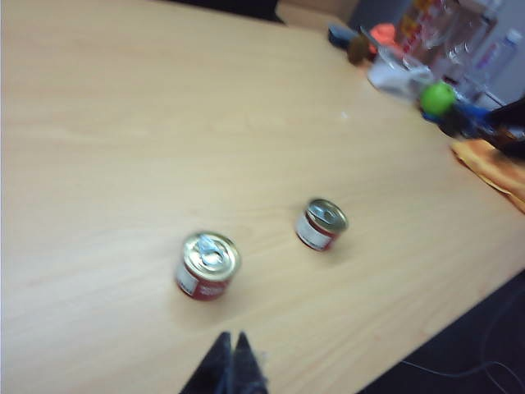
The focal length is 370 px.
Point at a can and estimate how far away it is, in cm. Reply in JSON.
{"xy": [210, 263], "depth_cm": 33.3}
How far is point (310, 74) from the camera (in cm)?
87.7
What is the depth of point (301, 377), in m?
0.33
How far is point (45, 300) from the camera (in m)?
0.30
